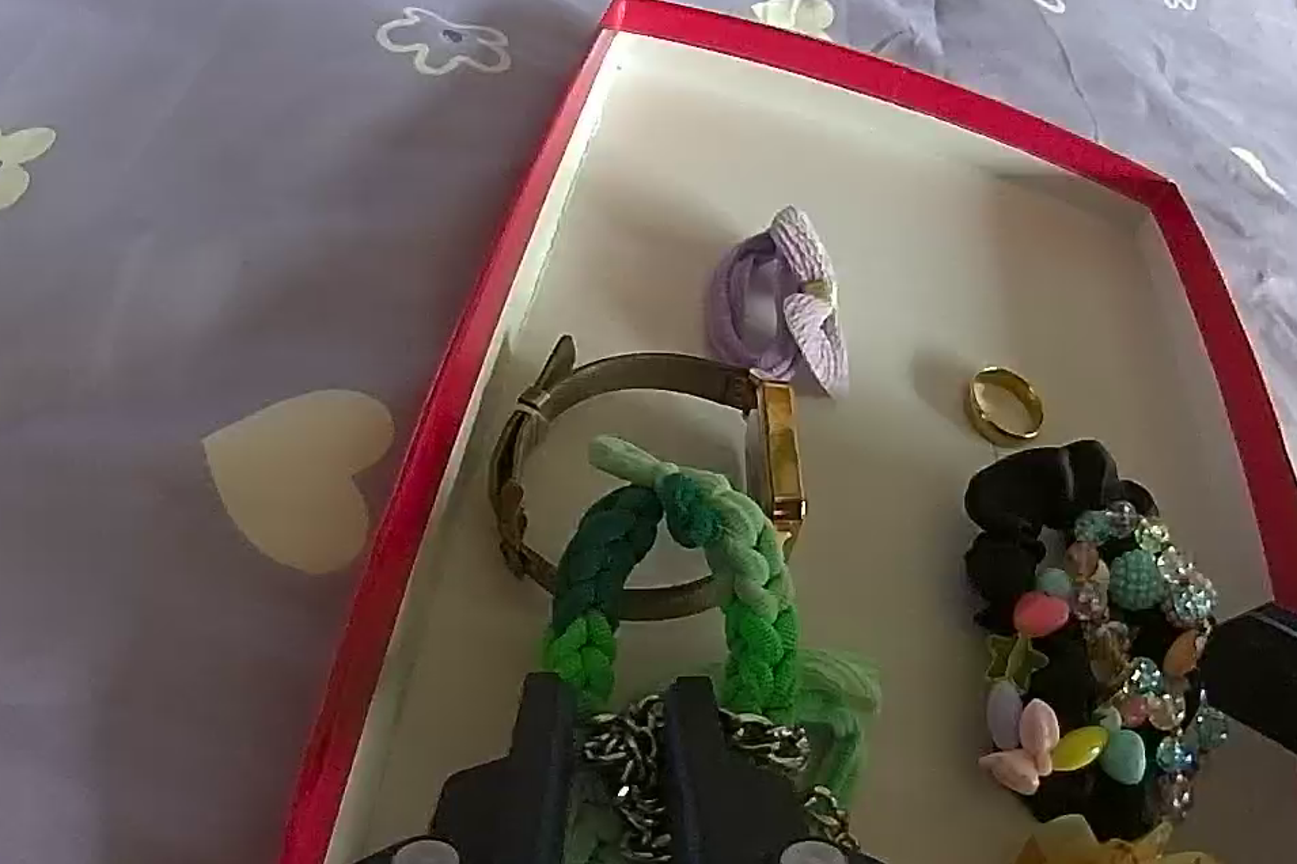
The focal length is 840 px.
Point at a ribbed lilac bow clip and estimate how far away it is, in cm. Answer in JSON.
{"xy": [770, 296], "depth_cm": 19.0}
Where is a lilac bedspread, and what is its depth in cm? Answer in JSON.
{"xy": [38, 186], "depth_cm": 17.4}
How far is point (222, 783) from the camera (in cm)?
12.1
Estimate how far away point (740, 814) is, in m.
0.086
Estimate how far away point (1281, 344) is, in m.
0.248
